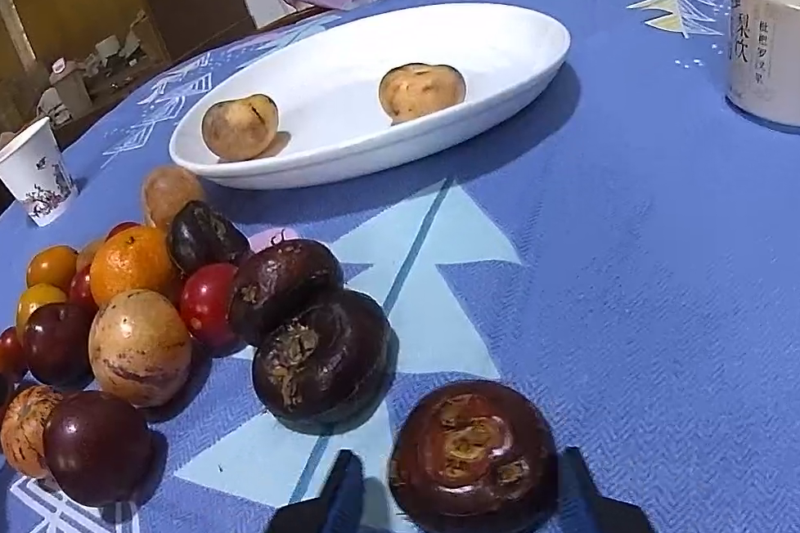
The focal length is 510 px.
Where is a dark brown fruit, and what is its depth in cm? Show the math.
Location: (474, 469)
Edges: (390, 469), (554, 456)
Span in the image = √((554 - 390)² + (469 - 456)²) = 165 px
Real span ≈ 3.9 cm
Depth = focal length · real span / span in the image = 510 · 3.9 / 165 = 12.1 cm
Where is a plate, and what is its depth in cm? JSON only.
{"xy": [324, 82], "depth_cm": 34.4}
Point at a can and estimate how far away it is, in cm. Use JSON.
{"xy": [783, 8], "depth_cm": 17.2}
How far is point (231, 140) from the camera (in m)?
0.24
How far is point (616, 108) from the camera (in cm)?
25.6
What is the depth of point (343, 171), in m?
0.21
